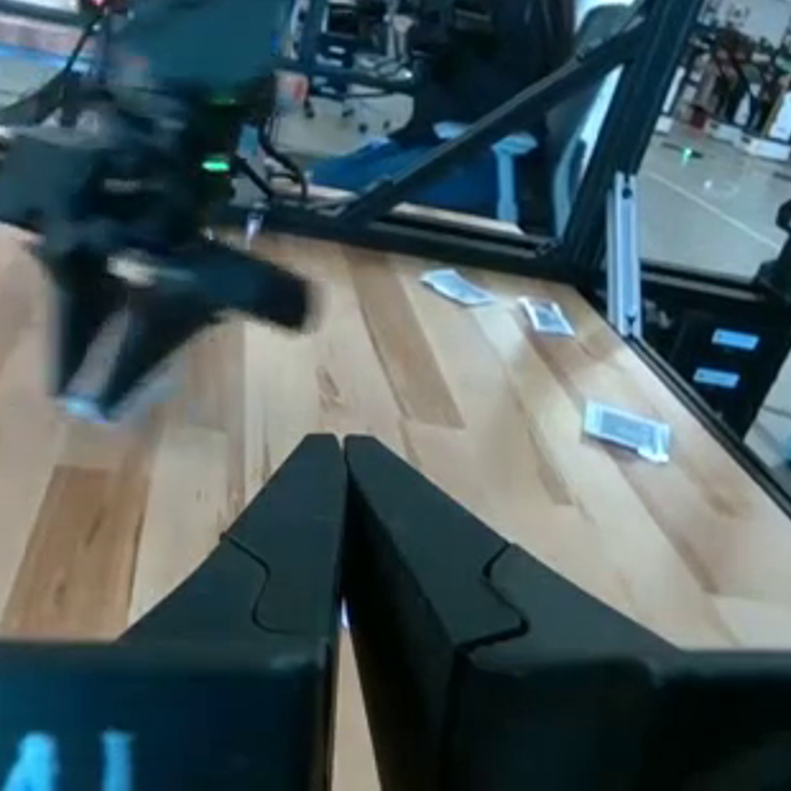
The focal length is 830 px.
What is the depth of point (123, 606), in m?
0.317
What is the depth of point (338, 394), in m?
0.509
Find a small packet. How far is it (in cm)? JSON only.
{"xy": [613, 424], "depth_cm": 54.6}
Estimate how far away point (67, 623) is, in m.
0.304
